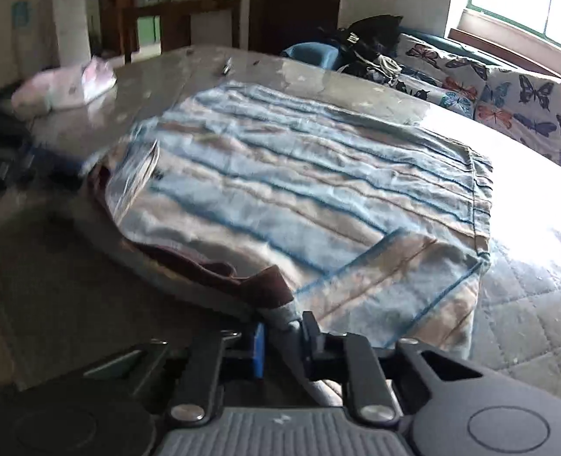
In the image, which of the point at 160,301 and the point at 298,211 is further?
the point at 298,211

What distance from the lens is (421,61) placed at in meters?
1.586

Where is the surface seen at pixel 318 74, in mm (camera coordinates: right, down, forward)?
(78, -316, 607)

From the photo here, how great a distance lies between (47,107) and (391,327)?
63.7cm

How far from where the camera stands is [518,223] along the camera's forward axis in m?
0.285

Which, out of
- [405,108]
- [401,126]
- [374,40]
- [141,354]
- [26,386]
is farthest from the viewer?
[374,40]

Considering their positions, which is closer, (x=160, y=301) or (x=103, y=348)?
(x=103, y=348)

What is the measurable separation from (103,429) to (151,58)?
882 millimetres

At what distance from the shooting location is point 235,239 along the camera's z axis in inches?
9.09

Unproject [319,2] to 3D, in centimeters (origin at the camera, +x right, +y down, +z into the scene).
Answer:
(30.8, -181.5, 212.4)

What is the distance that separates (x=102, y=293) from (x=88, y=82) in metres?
0.462

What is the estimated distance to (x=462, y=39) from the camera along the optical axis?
1.722 metres

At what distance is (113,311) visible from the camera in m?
0.186

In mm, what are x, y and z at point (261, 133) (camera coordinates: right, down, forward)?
(-23, -113, 375)

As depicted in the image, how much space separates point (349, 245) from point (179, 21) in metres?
3.483

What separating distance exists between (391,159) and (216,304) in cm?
27.5

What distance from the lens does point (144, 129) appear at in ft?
1.150

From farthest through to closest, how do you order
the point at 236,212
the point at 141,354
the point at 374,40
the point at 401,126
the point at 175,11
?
the point at 175,11 > the point at 374,40 > the point at 401,126 > the point at 236,212 > the point at 141,354

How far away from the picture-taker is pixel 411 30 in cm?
167.1

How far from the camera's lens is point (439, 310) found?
0.584ft

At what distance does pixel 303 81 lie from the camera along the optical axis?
0.561m

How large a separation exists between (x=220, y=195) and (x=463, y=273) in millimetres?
199

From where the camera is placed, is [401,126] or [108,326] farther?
[401,126]
